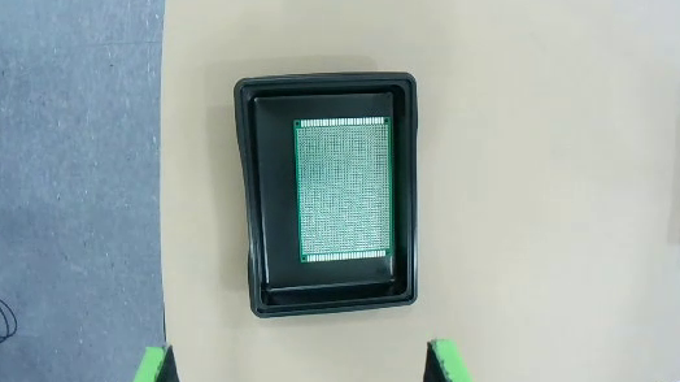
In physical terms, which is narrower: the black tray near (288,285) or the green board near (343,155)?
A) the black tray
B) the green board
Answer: B) the green board
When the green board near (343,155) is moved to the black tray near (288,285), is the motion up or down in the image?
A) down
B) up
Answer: A) down
